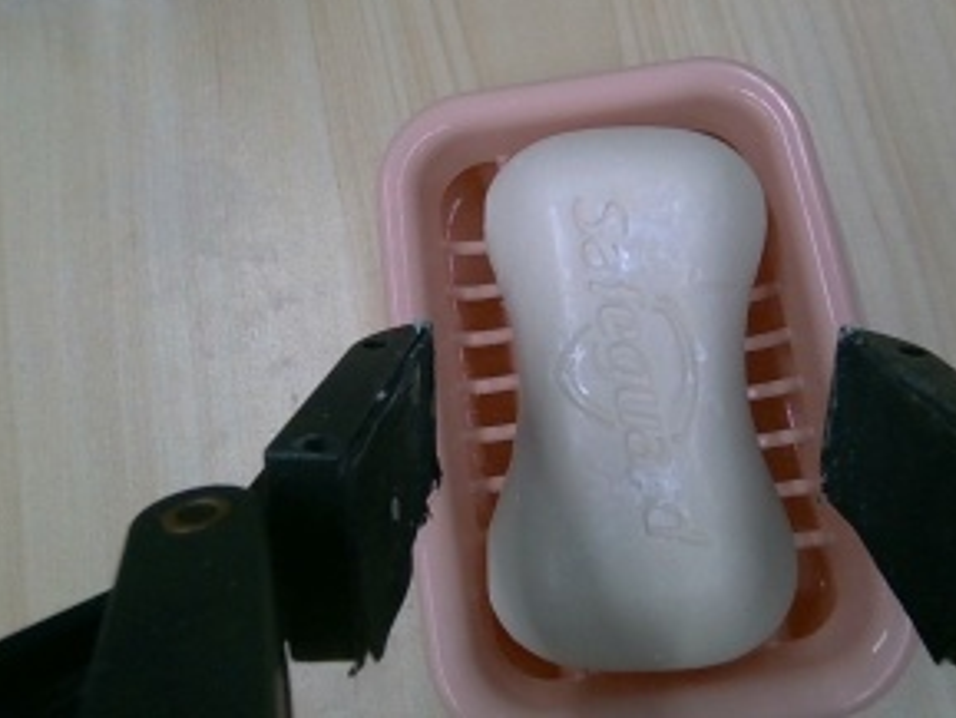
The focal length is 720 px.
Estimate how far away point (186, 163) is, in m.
0.179
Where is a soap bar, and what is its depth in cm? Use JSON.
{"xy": [643, 554], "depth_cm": 10.9}
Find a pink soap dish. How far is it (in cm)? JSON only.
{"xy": [831, 660], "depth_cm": 12.0}
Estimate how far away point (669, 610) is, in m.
0.109
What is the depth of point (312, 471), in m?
0.067
